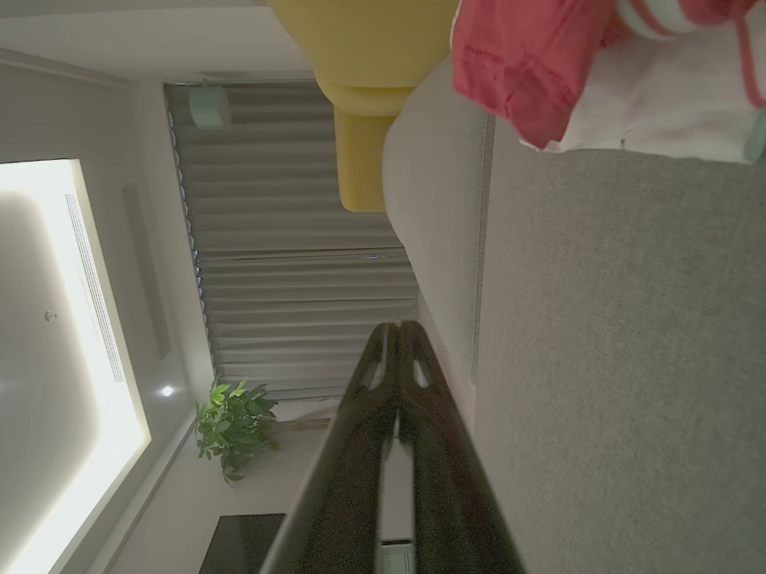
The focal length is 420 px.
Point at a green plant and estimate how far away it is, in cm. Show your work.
Position in the image: (236, 415)
Edge pixels: (195, 433), (269, 429)
Size in the image = sqrt((269 - 195)**2 + (433 - 429)**2) = 74 px
Physical size ~ 58.5 cm
Distance from the camera = focal length * physical size / size in the image = 420 * 58.5 / 74 = 332.0 cm
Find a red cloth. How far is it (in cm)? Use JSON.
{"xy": [519, 52], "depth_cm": 12.6}
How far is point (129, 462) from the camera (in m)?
3.148
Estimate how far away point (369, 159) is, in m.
2.740
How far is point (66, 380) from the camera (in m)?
2.753
